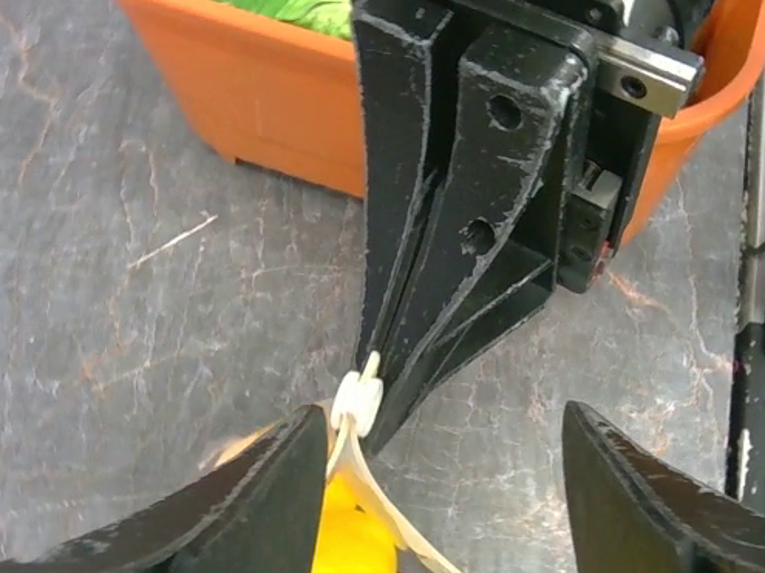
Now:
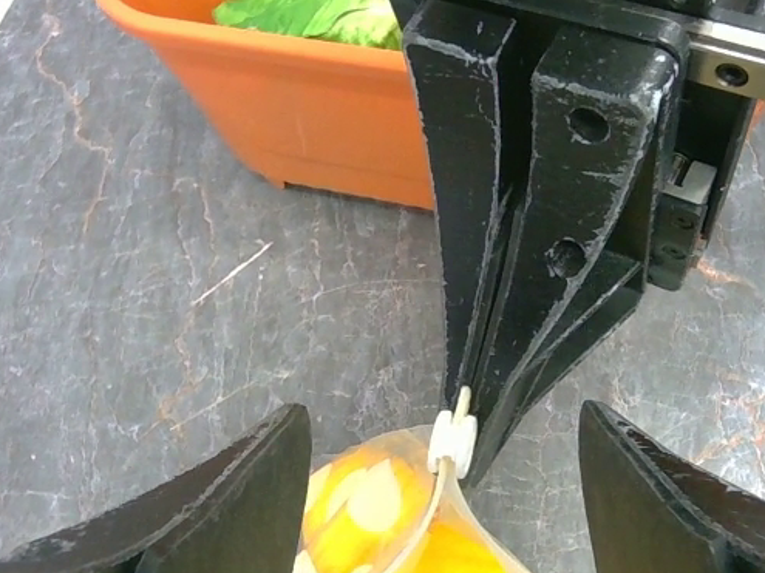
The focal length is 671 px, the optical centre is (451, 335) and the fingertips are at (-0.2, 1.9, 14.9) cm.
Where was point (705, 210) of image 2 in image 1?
[611, 217]
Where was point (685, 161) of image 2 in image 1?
[597, 169]
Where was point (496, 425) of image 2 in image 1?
[401, 394]
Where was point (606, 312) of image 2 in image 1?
[516, 304]
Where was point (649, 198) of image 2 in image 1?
[558, 194]
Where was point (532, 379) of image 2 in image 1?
[442, 357]
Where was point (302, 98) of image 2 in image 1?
[264, 77]
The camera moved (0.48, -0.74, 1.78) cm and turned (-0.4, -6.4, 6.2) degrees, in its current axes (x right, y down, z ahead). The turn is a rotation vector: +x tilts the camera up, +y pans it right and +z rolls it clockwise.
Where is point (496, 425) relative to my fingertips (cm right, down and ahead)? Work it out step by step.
In image 1: (401, 394)
Lens distortion: small
Corrected for the turn = (401, 394) rotated by (0.4, 6.4, -6.2) degrees = (482, 390)
Parallax in y = 390 − 425 = -35 px
Pixels from centre = 390 − 335 = 55 px
Depth = (focal length × move down − pixels from centre × move ahead) ÷ parallax = (671 × (-0.74) − 55 × 1.78) ÷ (-35) = (-496.54 − 97.9) ÷ (-35) = -594.44 ÷ (-35) = 17.0 cm
Right of the camera = (x − centre x) × depth ÷ focal length = (496 − 451) × 17.0 ÷ 671 = 1.1 cm
Down from the camera = (y − centre y) × depth ÷ focal length = (425 − 335) × 17.0 ÷ 671 = 2.3 cm
From the fingertips = (right, down, depth) − fingertips = (1.1, 2.3, 17.0) − (-0.2, 1.9, 14.9) = (1.3, 0.4, 2.1) cm
Is that point where the fingertips would close? no
